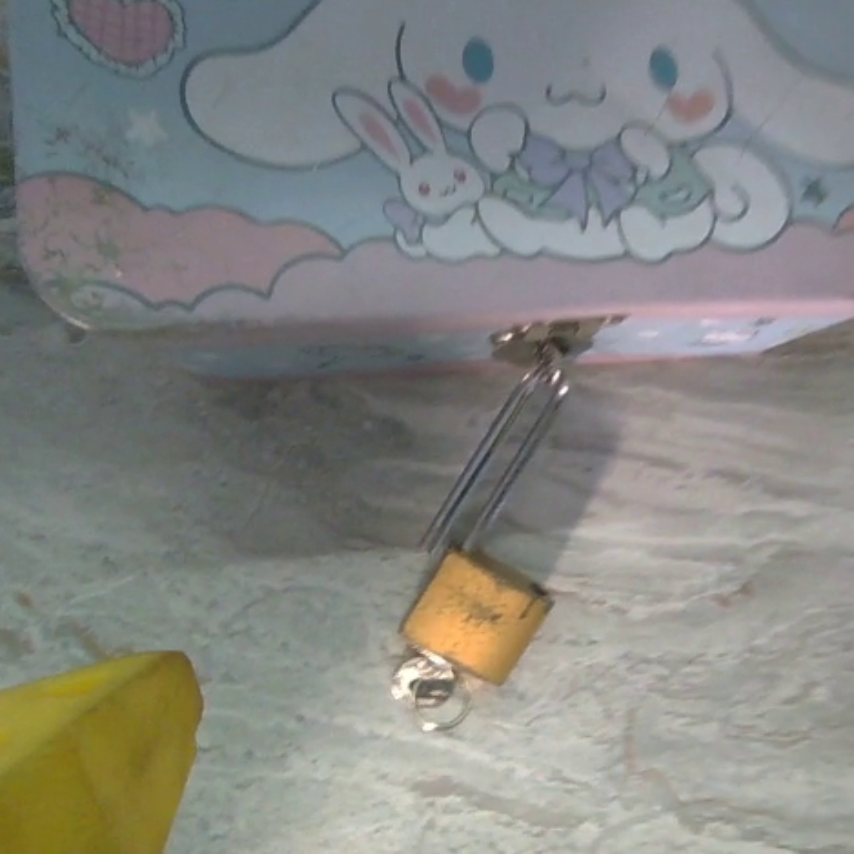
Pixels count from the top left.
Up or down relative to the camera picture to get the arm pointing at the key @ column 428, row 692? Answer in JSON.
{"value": "down"}
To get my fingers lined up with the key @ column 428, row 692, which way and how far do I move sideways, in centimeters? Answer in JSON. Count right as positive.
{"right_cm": -2.9}
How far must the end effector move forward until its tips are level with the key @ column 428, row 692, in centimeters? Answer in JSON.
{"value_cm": 6.4}
